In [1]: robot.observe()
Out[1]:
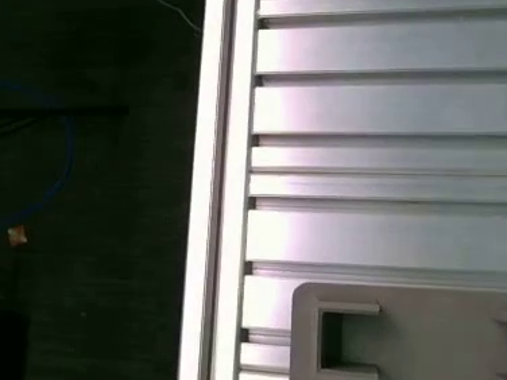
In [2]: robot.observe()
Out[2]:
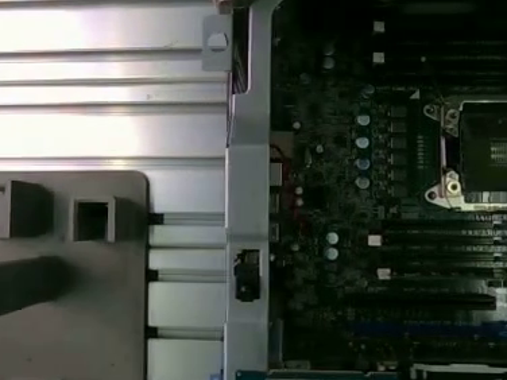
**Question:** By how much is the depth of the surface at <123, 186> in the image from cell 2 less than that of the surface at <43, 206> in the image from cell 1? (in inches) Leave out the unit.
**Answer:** 29.4

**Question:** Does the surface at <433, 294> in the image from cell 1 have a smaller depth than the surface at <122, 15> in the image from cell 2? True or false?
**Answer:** True

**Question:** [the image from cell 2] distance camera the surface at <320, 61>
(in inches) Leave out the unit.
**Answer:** 13.8

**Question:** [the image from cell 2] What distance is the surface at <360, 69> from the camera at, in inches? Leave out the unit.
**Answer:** 13.6

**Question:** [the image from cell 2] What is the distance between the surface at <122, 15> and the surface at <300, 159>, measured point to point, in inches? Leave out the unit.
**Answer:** 6.7

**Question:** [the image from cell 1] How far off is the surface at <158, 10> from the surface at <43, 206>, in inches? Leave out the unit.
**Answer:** 19.4

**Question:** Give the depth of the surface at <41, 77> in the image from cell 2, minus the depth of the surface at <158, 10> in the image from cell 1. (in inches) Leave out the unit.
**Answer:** -30.5

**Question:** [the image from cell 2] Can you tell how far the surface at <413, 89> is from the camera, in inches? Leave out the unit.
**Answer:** 13.7

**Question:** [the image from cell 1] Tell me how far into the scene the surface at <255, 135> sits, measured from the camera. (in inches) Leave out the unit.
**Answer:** 12.6

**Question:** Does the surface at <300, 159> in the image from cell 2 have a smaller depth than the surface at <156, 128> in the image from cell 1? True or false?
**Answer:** True

